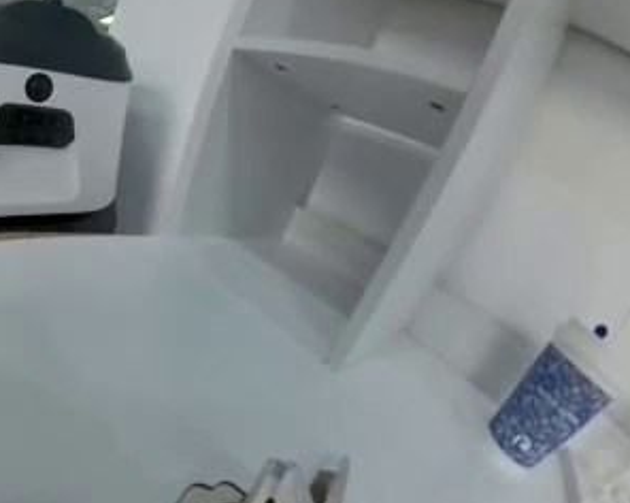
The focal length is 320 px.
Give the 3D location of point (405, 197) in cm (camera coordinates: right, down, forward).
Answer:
(13.6, -8.4, 50.0)

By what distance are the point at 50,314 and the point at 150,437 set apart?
13.2 centimetres

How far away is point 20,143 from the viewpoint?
1.558ft

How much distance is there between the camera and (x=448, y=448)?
0.238 meters

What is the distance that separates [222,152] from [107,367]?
0.993ft

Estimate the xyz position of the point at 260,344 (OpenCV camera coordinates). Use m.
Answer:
(-0.046, 0.079, 0.265)

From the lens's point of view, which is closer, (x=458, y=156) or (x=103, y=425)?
(x=103, y=425)

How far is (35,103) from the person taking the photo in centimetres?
47.1

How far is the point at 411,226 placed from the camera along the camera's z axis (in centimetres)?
24.4

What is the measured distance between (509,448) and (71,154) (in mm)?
859

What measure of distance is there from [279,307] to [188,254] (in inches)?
5.49

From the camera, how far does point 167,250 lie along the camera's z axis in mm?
373

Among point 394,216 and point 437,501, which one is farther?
point 394,216

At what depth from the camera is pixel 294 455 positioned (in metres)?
0.167

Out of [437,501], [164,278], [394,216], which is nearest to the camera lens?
[437,501]

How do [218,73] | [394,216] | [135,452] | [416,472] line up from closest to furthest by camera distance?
[135,452] → [416,472] → [218,73] → [394,216]

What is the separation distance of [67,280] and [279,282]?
0.774 ft

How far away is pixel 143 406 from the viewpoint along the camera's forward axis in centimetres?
15.1

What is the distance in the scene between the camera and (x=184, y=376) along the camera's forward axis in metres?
0.189

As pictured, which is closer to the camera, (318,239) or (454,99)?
(454,99)

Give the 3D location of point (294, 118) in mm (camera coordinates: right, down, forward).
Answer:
(-26, -192, 471)

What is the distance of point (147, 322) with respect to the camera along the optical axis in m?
0.227

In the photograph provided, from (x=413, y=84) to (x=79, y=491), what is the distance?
34.1 cm
